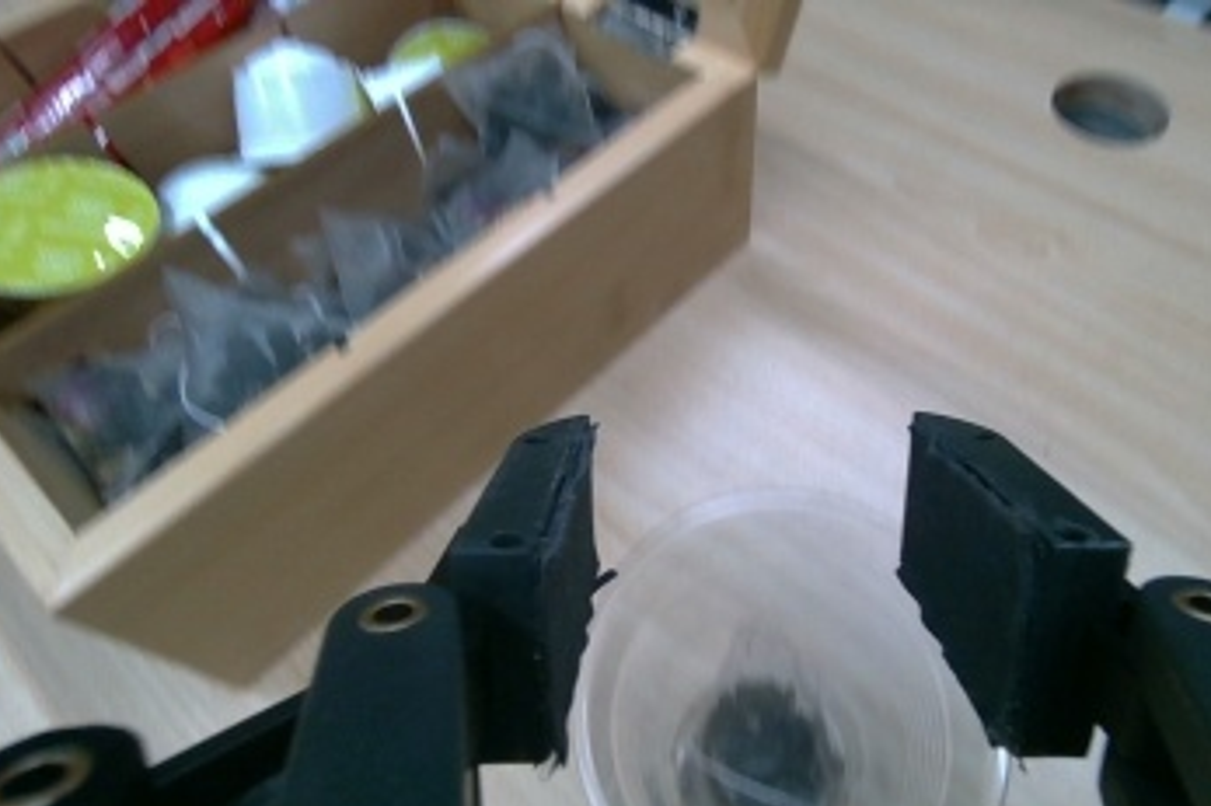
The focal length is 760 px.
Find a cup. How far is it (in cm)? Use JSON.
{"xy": [298, 95], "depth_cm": 24.6}
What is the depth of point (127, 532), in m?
0.160
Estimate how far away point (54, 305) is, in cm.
19.6
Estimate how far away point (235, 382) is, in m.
0.196
